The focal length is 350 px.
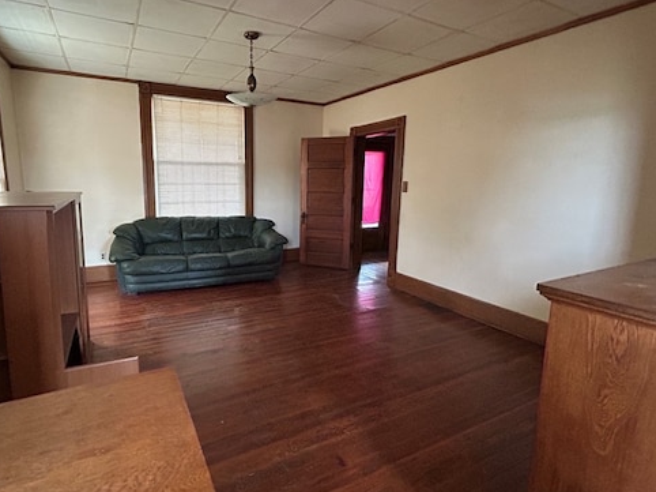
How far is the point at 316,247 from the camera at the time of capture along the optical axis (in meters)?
5.69

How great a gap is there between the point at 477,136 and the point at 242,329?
296cm

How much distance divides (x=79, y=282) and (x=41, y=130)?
111 inches

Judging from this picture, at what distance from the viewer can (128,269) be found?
3.83 m

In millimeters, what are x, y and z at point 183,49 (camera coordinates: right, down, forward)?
(-1447, -1945, 3225)

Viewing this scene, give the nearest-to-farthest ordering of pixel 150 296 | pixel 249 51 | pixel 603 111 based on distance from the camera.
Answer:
pixel 603 111, pixel 249 51, pixel 150 296

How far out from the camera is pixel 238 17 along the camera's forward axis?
8.54 feet

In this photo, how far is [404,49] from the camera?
3.41m

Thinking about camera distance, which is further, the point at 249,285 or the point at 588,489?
the point at 249,285

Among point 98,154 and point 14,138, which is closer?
point 14,138

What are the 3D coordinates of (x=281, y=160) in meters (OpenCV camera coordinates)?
(-0.82, -1.44, 5.69)

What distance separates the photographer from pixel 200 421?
1.97m

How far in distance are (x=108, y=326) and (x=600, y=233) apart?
419 centimetres

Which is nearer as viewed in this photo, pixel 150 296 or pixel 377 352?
pixel 377 352

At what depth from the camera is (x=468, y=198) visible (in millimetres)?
3793

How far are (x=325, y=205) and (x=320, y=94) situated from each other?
168 cm

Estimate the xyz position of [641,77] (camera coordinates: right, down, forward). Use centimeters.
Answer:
(210, -116, 260)

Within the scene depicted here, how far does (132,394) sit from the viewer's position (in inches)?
35.8

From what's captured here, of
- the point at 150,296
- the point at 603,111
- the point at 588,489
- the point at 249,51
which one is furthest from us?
the point at 150,296

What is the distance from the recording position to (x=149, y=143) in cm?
449

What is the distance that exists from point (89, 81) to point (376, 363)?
4.67m

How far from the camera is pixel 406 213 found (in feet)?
15.0

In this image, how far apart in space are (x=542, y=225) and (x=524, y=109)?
3.37 ft
